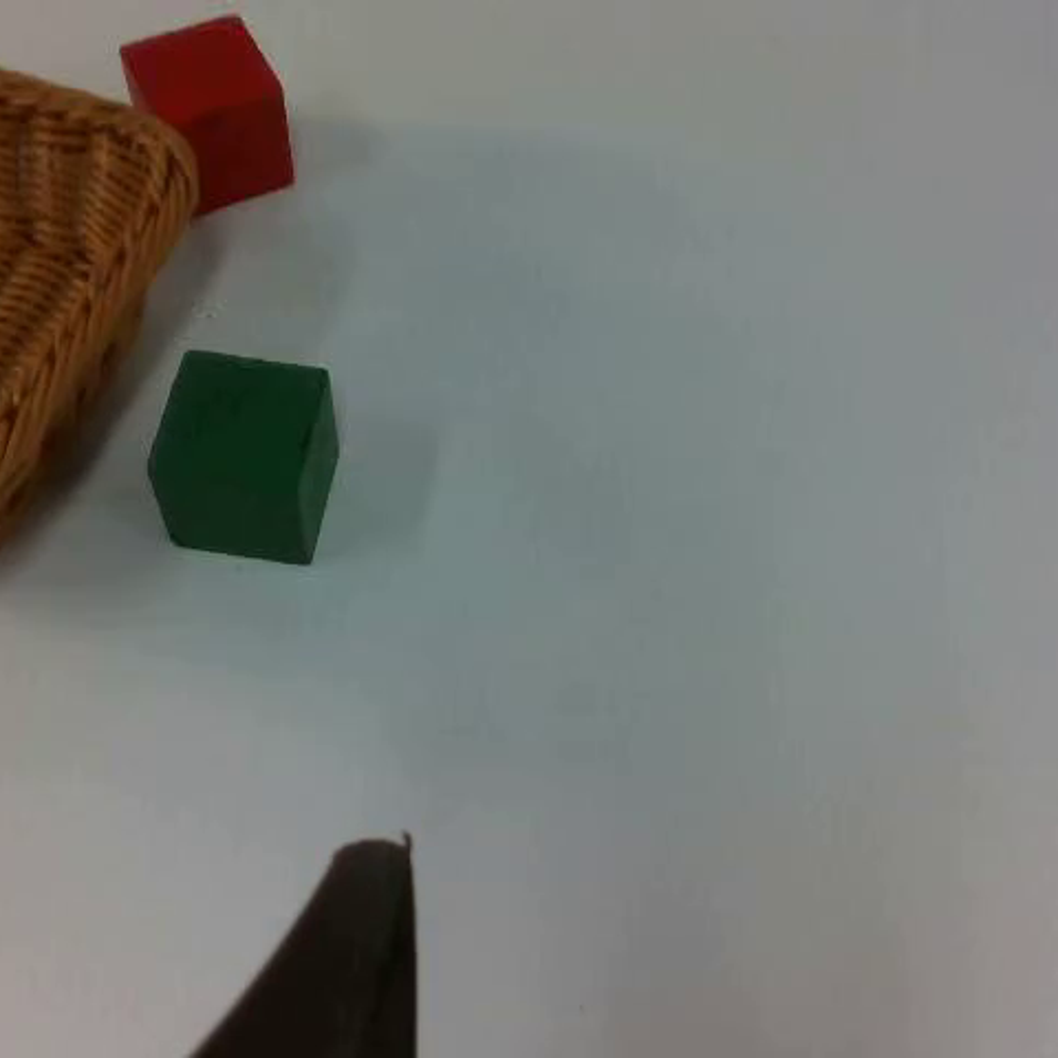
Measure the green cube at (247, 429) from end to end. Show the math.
Actual span ≈ 6.4 cm
Edges: (229, 551), (257, 362)
Span in the image = √((257 − 229)² + (551 − 362)²) = 191 px
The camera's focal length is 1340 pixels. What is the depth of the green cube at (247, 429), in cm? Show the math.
Depth = focal length × actual span ÷ span in the image = 1340 × 6.4 ÷ 191 = 44.9 cm
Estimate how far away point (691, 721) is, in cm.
42.7
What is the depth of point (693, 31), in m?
0.600
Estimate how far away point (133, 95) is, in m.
0.518
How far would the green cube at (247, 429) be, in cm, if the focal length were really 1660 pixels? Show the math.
Depth = focal length × actual span ÷ span in the image = 1660 × 6.4 ÷ 191 = 55.6 cm
